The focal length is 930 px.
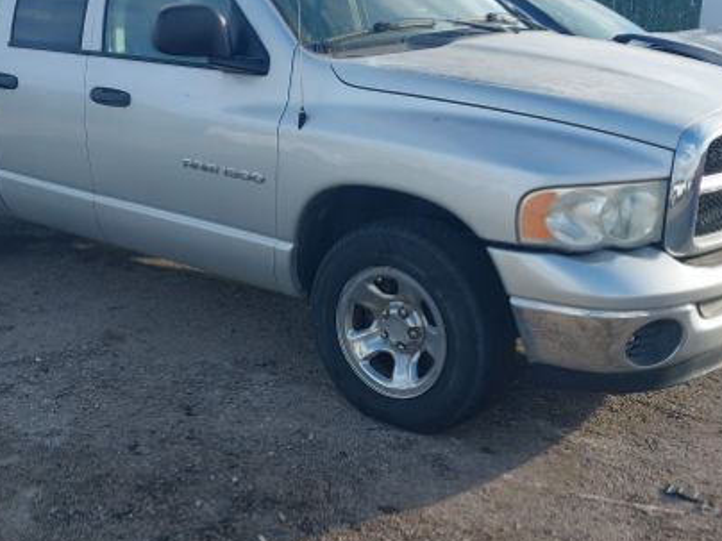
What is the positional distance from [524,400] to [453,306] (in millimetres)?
873

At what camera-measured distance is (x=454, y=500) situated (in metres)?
3.30

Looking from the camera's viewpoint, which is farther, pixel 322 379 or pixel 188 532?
pixel 322 379

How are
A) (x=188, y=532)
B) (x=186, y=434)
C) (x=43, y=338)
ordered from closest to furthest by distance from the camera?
(x=188, y=532), (x=186, y=434), (x=43, y=338)

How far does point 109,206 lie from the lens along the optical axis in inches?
179

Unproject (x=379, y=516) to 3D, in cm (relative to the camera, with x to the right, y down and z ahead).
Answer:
(6, 84, 320)

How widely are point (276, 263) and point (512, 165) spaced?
125 centimetres

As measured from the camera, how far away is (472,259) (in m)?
3.37

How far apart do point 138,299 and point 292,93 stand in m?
2.08

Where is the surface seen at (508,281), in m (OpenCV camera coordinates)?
(0.51, 0.04, 3.23)

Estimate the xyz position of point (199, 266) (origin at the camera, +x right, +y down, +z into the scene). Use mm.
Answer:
(-765, -17, 4387)

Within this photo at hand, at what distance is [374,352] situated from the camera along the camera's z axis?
147 inches

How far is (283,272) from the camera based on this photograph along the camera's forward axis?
396 cm

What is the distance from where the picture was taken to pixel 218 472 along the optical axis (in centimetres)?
346

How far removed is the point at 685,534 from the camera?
3122mm

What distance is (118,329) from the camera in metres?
4.87

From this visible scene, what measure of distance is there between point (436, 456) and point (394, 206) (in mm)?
969

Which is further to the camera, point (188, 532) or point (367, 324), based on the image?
point (367, 324)

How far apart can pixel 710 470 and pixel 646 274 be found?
910 mm

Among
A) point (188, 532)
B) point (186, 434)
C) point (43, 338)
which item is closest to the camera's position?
point (188, 532)

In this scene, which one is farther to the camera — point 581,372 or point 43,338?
point 43,338

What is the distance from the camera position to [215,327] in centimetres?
487

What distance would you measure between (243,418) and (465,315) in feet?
3.62
